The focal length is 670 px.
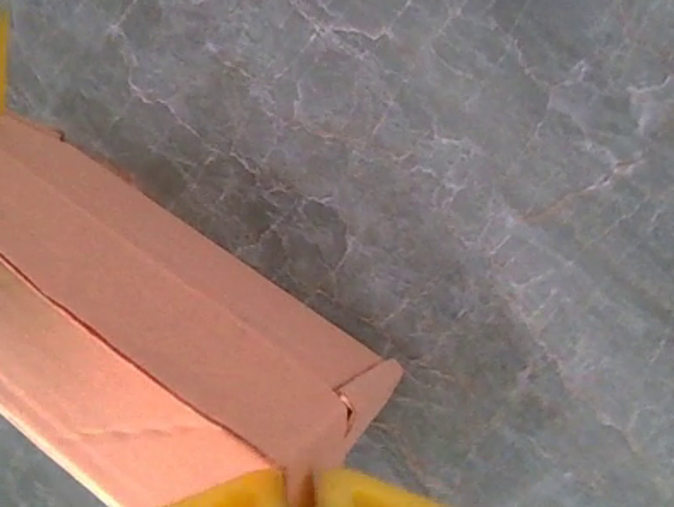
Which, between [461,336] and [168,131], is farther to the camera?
[168,131]

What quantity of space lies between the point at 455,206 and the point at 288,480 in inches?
5.67

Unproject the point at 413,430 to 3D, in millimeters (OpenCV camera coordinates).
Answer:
(24, 56, 215)

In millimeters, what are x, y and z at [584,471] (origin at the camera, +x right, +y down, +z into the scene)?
(75, 66, 206)

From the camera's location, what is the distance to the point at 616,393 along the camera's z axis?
20.6 centimetres

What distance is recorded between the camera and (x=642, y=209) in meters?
0.208

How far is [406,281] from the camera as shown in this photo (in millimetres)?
219

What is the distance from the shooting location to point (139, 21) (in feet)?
0.788

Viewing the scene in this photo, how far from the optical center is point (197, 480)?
0.092m

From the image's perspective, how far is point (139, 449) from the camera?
9.6 cm

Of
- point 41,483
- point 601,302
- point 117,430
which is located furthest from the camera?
point 41,483

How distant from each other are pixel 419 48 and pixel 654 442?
0.142 metres

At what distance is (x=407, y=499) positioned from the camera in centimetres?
8.0

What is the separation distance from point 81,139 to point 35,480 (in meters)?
0.125

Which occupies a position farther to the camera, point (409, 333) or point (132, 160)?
point (132, 160)

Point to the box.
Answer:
[146,307]

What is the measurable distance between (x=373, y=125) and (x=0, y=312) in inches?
5.80

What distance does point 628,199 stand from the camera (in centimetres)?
20.9
